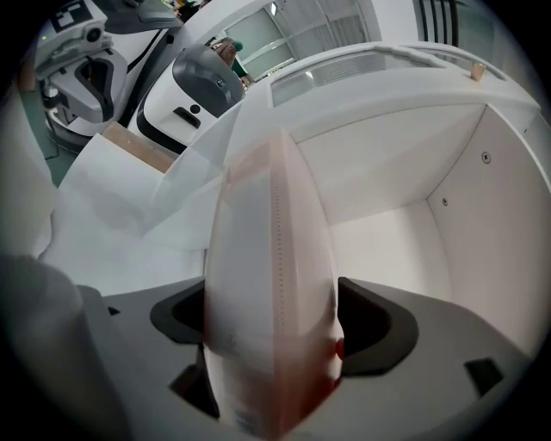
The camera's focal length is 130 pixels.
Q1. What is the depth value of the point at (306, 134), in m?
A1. 0.090

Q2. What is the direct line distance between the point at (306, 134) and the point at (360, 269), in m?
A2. 0.247

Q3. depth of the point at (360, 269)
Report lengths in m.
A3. 0.216

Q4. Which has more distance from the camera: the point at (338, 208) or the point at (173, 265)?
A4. point at (173, 265)

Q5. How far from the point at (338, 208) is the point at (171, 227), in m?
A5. 0.363

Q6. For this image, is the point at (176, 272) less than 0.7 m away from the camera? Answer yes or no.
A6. yes

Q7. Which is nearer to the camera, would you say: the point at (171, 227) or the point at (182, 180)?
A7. point at (171, 227)

